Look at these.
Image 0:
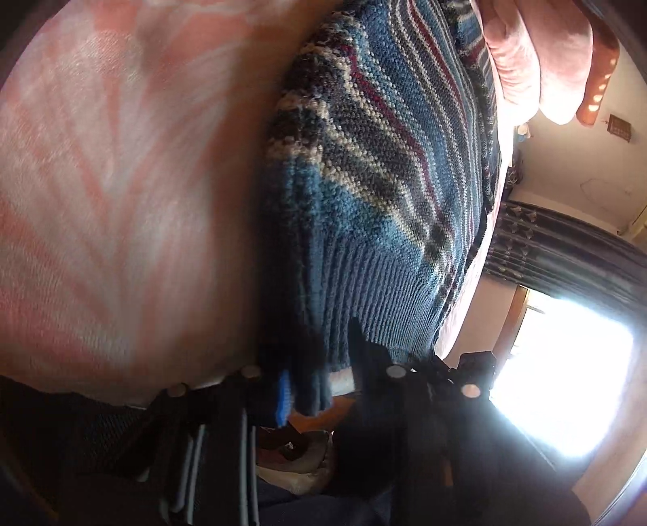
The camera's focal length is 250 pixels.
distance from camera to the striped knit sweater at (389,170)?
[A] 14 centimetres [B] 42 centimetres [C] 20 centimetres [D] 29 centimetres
[A] 14 centimetres
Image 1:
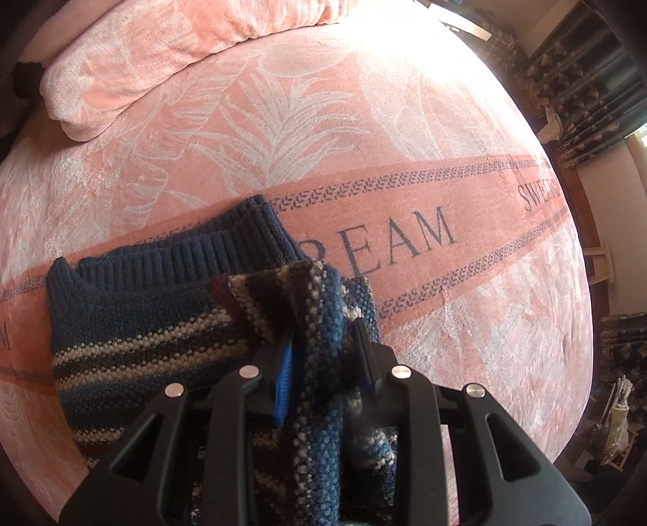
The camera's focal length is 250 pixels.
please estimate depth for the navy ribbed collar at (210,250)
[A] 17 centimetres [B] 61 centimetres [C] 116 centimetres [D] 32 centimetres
[A] 17 centimetres
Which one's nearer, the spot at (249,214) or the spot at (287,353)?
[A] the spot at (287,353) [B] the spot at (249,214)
[A] the spot at (287,353)
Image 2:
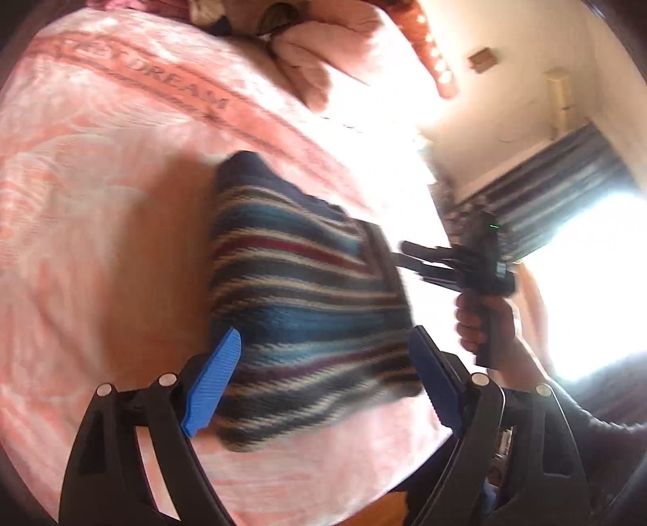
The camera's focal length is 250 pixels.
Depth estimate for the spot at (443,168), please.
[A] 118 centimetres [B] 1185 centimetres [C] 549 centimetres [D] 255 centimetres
[D] 255 centimetres
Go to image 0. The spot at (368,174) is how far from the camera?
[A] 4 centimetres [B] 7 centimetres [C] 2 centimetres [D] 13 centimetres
[D] 13 centimetres
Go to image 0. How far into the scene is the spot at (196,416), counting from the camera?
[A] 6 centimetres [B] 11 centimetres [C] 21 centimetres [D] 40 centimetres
[A] 6 centimetres
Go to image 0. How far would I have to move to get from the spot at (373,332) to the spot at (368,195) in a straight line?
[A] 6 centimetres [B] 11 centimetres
[B] 11 centimetres
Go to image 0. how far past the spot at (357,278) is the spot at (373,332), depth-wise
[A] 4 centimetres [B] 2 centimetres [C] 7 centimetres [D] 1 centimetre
[A] 4 centimetres
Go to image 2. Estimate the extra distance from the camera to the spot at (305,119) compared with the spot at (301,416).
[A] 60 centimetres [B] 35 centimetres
[B] 35 centimetres
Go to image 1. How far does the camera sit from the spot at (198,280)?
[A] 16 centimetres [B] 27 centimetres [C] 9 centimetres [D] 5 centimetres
[A] 16 centimetres
